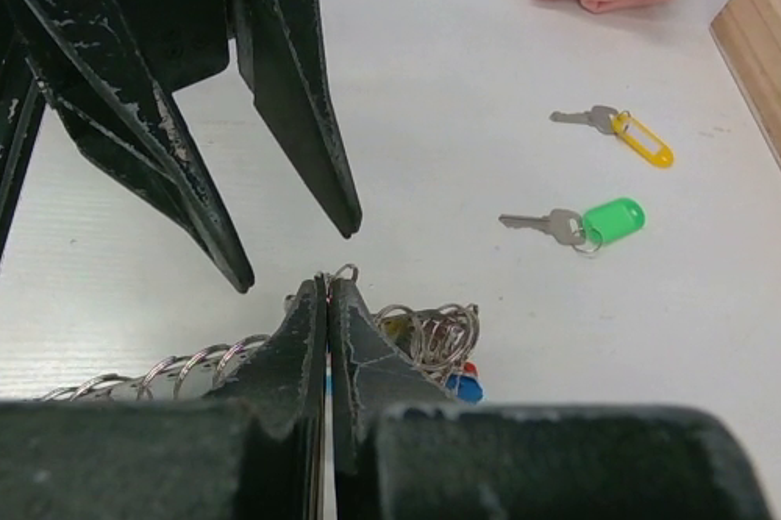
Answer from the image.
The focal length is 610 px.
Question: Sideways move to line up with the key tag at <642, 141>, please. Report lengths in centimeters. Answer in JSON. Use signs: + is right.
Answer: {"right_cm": 21.1}

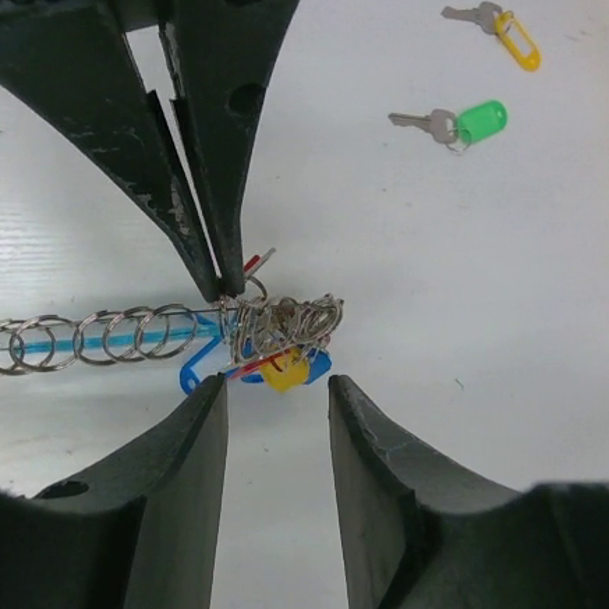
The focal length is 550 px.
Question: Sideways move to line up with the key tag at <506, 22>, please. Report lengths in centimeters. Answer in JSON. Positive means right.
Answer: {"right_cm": 16.7}

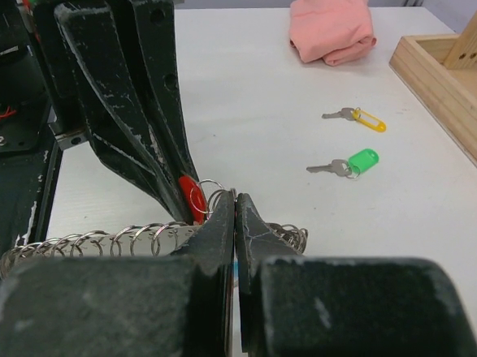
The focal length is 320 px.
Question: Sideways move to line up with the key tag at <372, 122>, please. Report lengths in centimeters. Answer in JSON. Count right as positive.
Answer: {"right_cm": 18.2}

